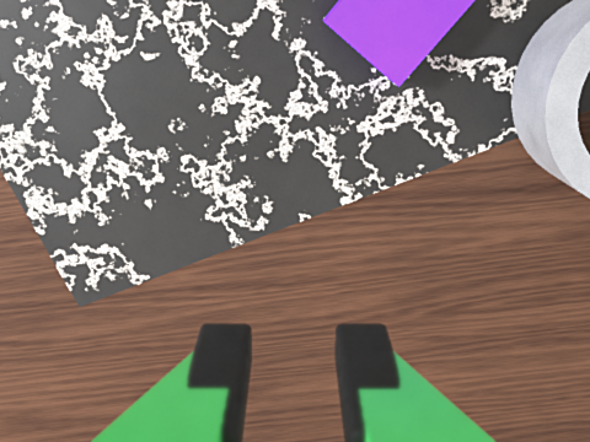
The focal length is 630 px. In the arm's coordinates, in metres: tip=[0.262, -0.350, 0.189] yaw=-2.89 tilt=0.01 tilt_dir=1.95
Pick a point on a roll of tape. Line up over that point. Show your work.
Roll of tape: pixel (557, 95)
Going straight down, the gripper lands at: (293, 124)
Offset right in the image ≈ 0.122 m
Offset up in the image ≈ 0.022 m
Image right, in the arm's axes = (cos(yaw), sin(yaw)) = (cos(-2.89), sin(-2.89)) = (-0.969, -0.249)
Image up, in the arm's axes = (-sin(yaw), cos(yaw)) = (0.249, -0.969)
Move = offset right × image right + offset up × image up = 0.122 × (-0.969, -0.249) + 0.022 × (0.249, -0.969) = (-0.113, -0.052) m
Target = tip + move = (0.262, -0.350) + (-0.113, -0.052) = (0.149, -0.402) m
Length of the move = √((-0.113)² + (-0.052)²) = 0.124 m
Already lined up (within 0.02 m)? 0.124 ≥ 0.02, so no
